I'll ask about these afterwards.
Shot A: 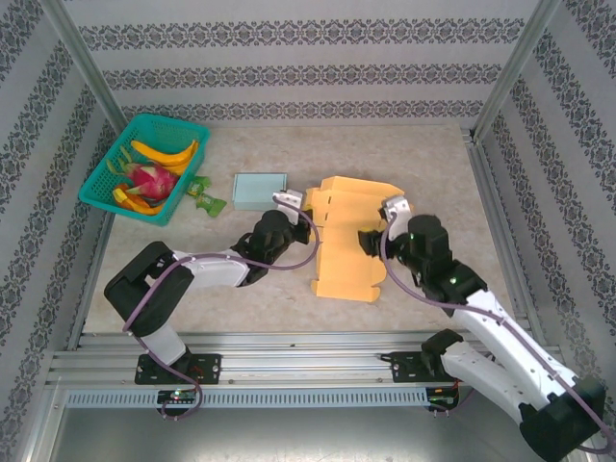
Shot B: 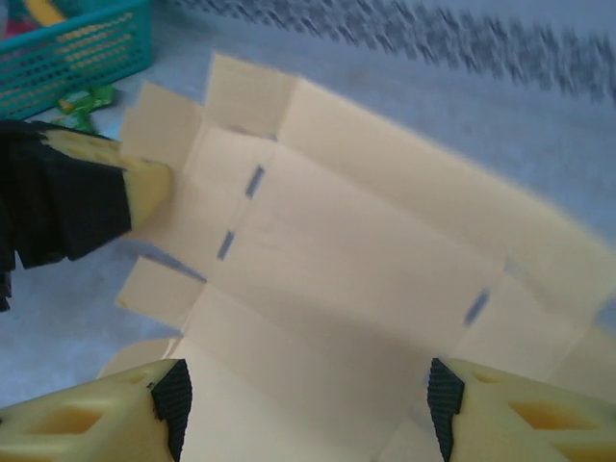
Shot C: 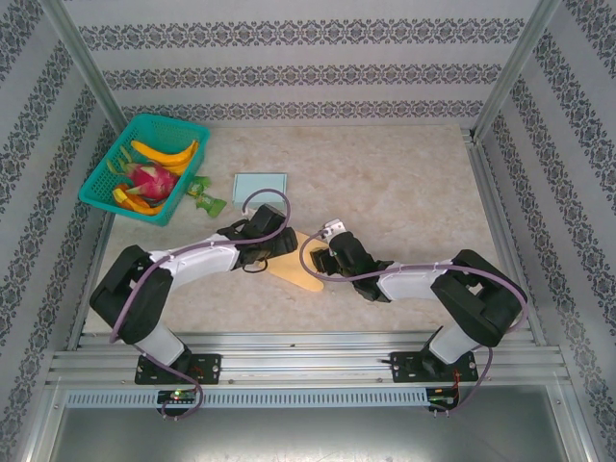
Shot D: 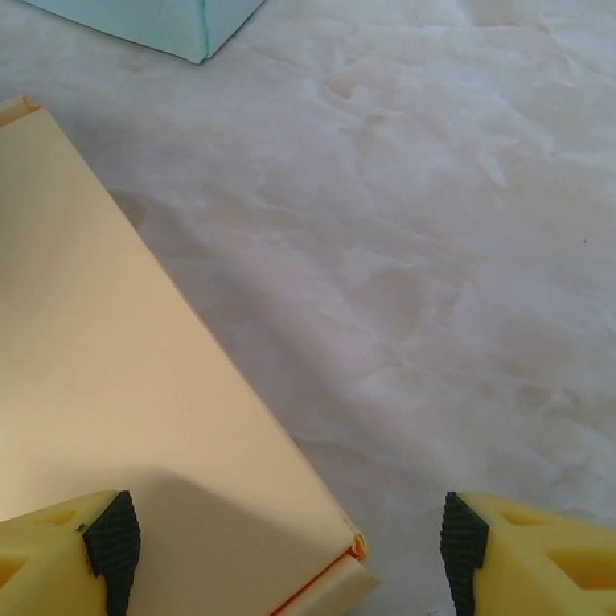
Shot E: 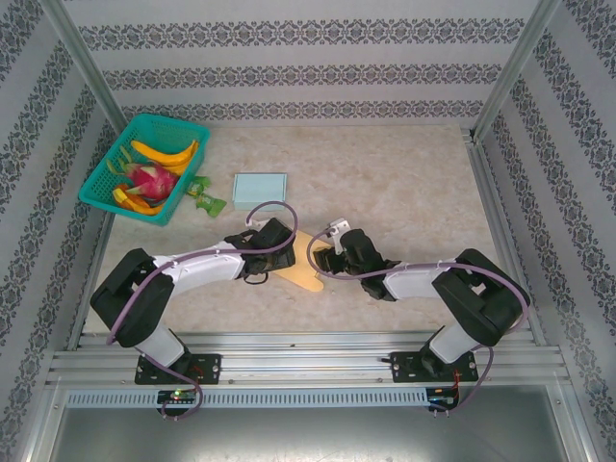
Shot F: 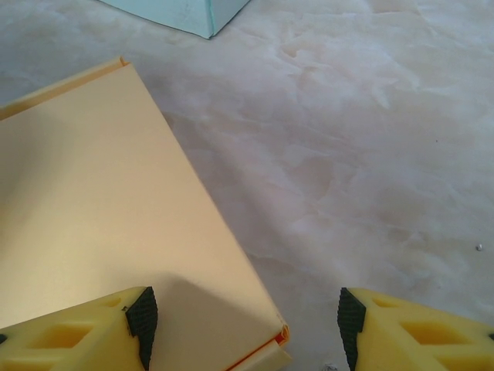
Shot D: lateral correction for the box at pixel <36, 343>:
5.4 cm left
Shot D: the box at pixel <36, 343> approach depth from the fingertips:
3.0 cm
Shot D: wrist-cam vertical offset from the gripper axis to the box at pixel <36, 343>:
2.0 cm up
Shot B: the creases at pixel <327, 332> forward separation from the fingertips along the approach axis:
10.9 cm
